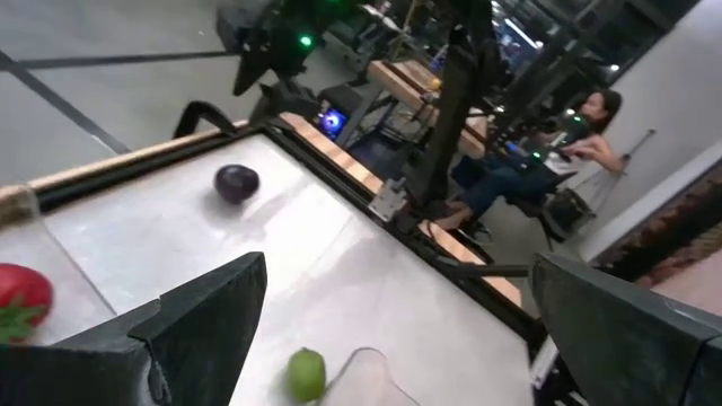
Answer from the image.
<question>Which is the more distant of point (701, 86) and the lime at (305, 373)?</question>
<answer>I'd go with point (701, 86).</answer>
<question>Point (151, 140) further away than point (333, 104)? Return a boolean.</question>
<answer>False</answer>
<question>Which is nearer in depth, point (223, 388) or point (637, 33)?</question>
<answer>It's point (223, 388).</answer>
<question>Give me the direct distance from the lime at (305, 373) to point (637, 33).</question>
<answer>approx 592 cm</answer>
<question>I want to know how far point (705, 249) is from the camera.</question>
<answer>I'd say 255 cm.</answer>
<question>Estimate the true distance between point (223, 388) and point (95, 114).</question>
<answer>Around 230 cm.</answer>
<question>What's the camera's distance to point (95, 114)?</question>
<answer>Roughly 187 cm.</answer>
